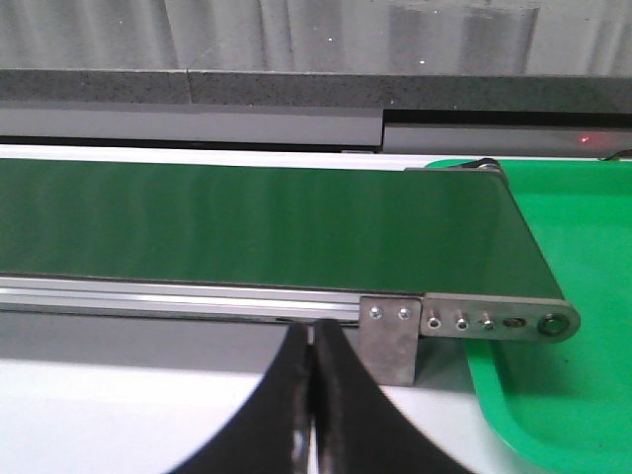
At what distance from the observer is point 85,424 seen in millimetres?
278

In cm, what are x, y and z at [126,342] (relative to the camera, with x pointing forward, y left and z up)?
(32.8, 12.4, -7.8)

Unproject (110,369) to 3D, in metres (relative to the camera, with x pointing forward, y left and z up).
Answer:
(0.309, 0.128, -0.091)

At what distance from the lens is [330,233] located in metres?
0.314

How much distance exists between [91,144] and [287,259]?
428 millimetres

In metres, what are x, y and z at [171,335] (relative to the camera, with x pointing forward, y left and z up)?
(0.332, 0.096, -0.075)

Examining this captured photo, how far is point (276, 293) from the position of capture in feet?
0.883

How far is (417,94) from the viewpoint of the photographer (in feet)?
1.727

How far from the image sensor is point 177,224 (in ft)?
1.064

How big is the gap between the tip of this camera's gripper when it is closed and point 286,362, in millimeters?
27

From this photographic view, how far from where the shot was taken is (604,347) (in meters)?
0.315

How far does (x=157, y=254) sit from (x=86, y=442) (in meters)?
0.109

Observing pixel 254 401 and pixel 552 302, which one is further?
pixel 552 302

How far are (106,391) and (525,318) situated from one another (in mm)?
245

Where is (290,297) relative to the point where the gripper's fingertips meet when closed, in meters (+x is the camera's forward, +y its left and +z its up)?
(0.153, 0.015, -0.008)

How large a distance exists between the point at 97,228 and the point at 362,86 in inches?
12.70

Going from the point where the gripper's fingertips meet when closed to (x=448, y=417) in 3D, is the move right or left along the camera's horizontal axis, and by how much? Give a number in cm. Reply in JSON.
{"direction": "right", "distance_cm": 7.4}

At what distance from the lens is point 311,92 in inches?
21.18

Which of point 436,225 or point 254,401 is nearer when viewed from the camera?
point 254,401

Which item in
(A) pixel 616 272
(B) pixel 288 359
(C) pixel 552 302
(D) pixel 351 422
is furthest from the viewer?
(A) pixel 616 272

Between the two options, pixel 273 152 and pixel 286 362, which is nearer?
pixel 286 362

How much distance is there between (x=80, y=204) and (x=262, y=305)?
0.167 metres

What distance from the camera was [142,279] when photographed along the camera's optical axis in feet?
0.904

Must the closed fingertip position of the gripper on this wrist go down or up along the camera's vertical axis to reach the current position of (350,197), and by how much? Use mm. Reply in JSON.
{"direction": "up", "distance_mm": 53}

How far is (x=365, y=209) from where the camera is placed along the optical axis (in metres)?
0.338

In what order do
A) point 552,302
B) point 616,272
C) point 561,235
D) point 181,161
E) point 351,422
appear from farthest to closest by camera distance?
point 181,161
point 561,235
point 616,272
point 552,302
point 351,422

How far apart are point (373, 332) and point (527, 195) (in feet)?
0.937
